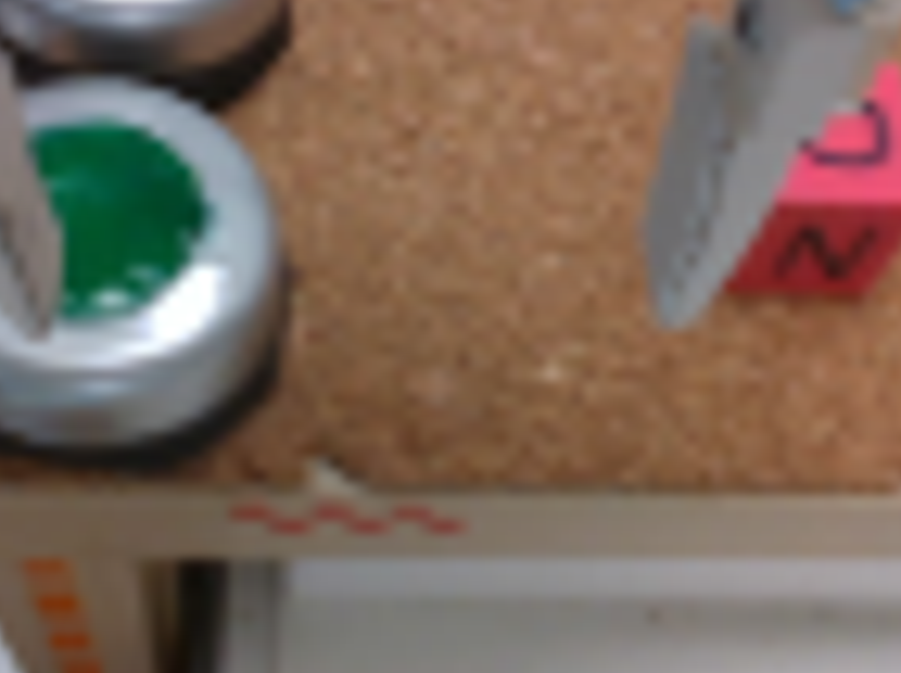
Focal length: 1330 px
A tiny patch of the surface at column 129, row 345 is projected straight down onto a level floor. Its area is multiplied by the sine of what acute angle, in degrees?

~66 degrees

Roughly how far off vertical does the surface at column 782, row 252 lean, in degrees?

~1 degree

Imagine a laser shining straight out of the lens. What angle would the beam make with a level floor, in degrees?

~62 degrees

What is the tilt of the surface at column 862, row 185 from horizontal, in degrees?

~2 degrees

